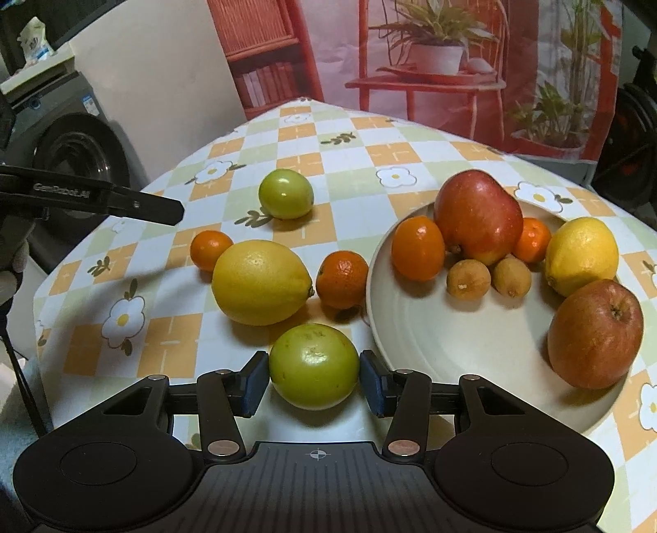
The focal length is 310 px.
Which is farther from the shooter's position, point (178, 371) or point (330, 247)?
point (330, 247)

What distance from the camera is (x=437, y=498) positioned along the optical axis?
0.133 feet

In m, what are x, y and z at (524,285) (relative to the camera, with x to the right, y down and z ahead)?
(0.132, -0.001, 0.161)

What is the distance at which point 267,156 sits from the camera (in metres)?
0.37

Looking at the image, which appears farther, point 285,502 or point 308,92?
point 308,92

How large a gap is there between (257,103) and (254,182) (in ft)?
1.65

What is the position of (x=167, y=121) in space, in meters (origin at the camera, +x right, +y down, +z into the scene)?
(-0.573, -0.641, 0.967)

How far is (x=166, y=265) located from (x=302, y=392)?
0.21 metres

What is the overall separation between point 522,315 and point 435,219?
3.51 inches

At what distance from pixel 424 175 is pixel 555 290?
180 mm

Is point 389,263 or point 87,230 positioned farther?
point 87,230

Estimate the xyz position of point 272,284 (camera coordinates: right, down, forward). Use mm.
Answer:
(-25, -1, 176)

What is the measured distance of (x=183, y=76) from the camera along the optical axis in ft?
2.73

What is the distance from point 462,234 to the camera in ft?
0.58

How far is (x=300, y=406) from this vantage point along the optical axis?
13.0 centimetres

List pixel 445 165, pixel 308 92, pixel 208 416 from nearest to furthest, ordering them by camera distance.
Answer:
pixel 208 416 < pixel 445 165 < pixel 308 92

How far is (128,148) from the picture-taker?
1.02m

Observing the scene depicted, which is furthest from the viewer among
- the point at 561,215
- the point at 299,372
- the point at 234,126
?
the point at 234,126

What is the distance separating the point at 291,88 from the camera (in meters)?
0.65

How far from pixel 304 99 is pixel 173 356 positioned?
522 millimetres

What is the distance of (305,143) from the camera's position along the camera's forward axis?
1.221ft

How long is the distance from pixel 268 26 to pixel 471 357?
2.502ft

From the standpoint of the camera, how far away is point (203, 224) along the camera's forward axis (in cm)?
30.1
